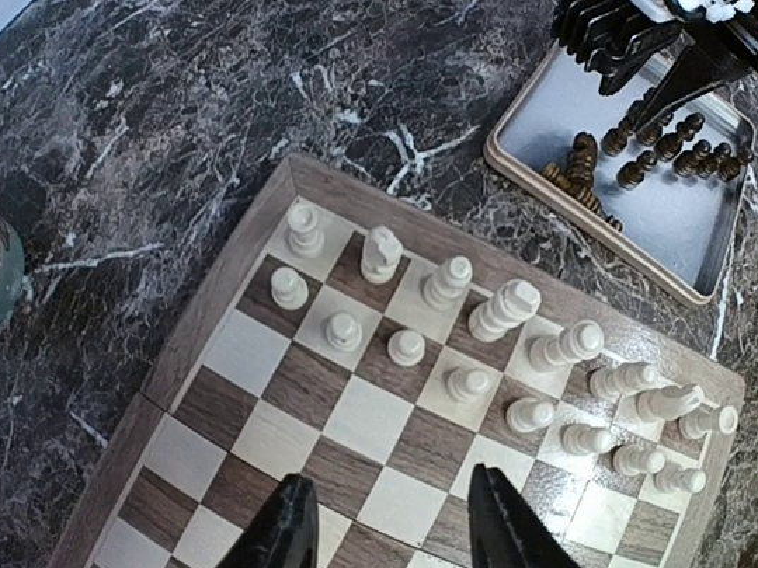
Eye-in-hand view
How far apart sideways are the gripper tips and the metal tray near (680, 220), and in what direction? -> I'd say 0.189m right.
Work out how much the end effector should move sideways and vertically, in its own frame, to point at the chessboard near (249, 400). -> It's 0.061m left and 0.058m down in the gripper's frame.
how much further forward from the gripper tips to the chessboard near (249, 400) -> Looks like 0.089m.
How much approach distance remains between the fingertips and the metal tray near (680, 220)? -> 0.191m more.
